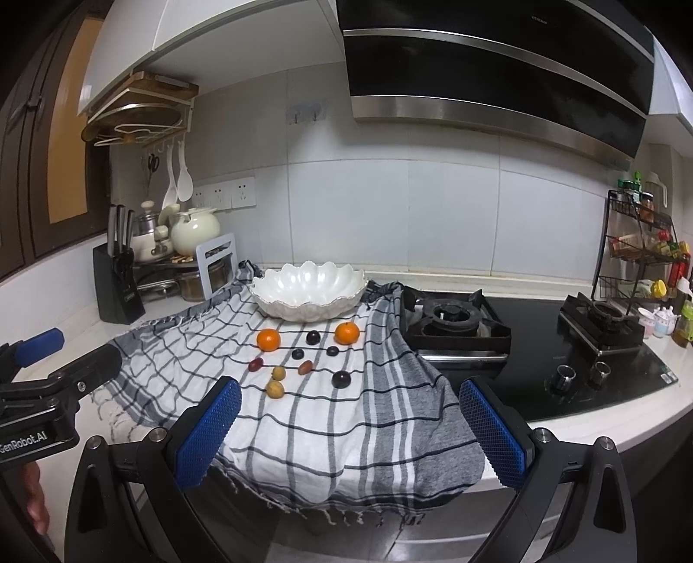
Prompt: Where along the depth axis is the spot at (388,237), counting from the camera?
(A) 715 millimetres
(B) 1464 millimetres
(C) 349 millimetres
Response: (A)

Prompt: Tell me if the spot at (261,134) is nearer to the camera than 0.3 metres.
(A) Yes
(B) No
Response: (B)

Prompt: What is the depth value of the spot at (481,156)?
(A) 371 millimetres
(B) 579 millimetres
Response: (B)

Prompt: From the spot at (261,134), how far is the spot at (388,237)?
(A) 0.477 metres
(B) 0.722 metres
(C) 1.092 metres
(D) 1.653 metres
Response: (A)

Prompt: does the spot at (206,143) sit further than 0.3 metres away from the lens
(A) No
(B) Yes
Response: (B)

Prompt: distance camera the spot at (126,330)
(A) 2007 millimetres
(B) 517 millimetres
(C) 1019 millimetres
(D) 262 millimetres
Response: (B)

